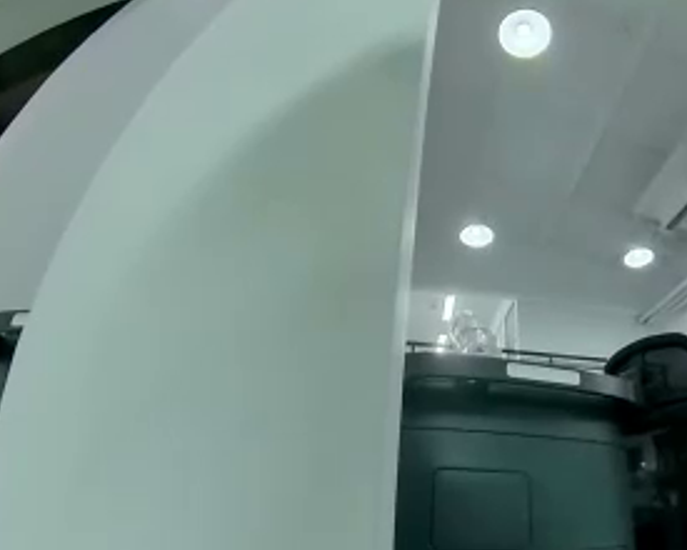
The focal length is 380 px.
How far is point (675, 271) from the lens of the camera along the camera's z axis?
5.340m

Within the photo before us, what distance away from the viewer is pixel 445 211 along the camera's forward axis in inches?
241.49

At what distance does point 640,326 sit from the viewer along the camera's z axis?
6.063m

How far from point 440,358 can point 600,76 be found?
5207 millimetres

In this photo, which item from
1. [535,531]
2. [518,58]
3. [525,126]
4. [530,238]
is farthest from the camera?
[530,238]

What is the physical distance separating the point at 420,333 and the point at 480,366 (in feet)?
21.444

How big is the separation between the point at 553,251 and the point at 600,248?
828 mm

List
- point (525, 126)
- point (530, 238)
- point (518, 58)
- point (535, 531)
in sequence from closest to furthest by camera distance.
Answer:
point (535, 531), point (518, 58), point (525, 126), point (530, 238)

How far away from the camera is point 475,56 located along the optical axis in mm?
4370

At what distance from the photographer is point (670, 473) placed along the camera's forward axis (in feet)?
1.674

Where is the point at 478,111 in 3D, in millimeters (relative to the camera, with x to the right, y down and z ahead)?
(1639, -2220, 4866)

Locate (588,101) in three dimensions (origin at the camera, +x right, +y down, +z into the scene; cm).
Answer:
(288.3, -241.8, 425.9)

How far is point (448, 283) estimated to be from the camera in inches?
288.28

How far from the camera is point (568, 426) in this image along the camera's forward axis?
50.0cm

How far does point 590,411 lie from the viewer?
1.690 ft

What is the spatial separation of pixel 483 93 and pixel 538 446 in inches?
202.30

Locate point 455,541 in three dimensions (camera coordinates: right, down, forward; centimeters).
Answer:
(14.4, 35.9, 41.0)

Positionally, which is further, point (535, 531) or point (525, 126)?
point (525, 126)

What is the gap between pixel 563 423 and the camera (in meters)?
0.502

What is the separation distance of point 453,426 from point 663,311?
7.523m

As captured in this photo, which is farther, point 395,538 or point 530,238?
point 530,238

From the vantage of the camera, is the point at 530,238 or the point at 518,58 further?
the point at 530,238

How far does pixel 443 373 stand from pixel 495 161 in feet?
18.034
